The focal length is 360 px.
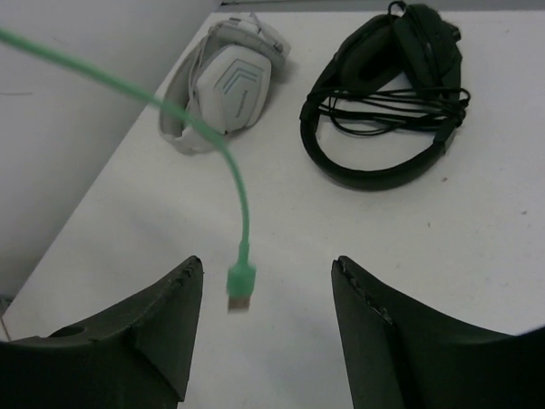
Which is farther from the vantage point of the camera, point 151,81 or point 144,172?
point 151,81

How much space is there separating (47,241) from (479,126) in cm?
79.5

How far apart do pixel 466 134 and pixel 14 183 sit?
0.746 metres

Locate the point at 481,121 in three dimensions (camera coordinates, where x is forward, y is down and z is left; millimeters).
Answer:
(338, -78, -199)

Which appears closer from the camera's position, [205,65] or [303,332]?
[303,332]

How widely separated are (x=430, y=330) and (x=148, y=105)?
0.705 m

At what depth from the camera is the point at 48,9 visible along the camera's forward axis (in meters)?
0.594

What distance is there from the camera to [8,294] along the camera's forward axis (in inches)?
28.84

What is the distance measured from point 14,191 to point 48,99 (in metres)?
0.187

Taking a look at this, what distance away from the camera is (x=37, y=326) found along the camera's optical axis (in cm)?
55.4

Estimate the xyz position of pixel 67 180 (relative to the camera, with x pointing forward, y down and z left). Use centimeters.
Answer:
(72.0, -4.8, 41.7)

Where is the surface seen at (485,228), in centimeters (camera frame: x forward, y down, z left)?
(29.6, 2.1, -17.8)

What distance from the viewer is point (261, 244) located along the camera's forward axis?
0.405 m

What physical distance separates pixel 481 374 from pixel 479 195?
305mm

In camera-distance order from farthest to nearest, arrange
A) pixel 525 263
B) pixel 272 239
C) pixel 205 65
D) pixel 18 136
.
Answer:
pixel 18 136 > pixel 205 65 > pixel 272 239 > pixel 525 263

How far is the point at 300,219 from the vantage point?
0.393 m

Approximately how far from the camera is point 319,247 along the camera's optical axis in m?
0.367

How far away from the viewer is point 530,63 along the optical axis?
1.114ft

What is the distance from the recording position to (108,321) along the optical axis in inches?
3.22

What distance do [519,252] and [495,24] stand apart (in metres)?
0.253

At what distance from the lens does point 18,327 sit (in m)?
0.582

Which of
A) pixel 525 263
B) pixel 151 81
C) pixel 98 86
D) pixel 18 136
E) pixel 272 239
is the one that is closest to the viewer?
pixel 525 263

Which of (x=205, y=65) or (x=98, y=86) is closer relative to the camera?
(x=205, y=65)
